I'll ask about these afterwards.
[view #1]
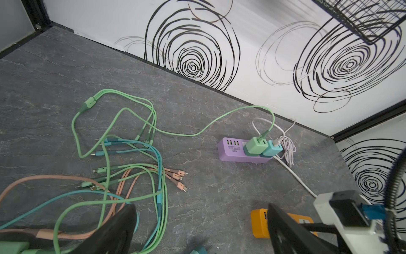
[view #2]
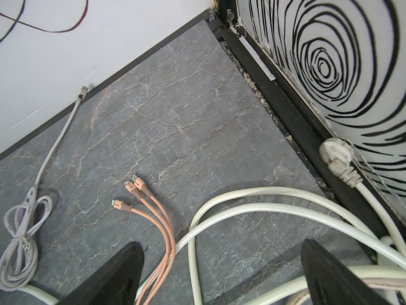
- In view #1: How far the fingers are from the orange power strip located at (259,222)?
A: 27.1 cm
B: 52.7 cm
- A
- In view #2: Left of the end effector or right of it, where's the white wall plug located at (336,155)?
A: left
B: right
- B
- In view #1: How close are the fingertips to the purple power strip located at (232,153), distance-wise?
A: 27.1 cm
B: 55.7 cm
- A
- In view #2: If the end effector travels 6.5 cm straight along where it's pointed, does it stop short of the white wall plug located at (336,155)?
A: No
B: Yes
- B
